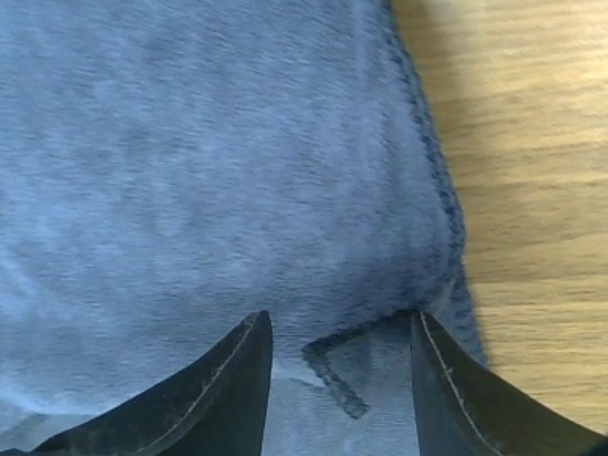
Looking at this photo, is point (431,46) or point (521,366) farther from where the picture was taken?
Point (521,366).
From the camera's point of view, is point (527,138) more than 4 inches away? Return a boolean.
True
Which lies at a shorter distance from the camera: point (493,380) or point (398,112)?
Point (493,380).
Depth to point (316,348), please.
~7.2 inches.
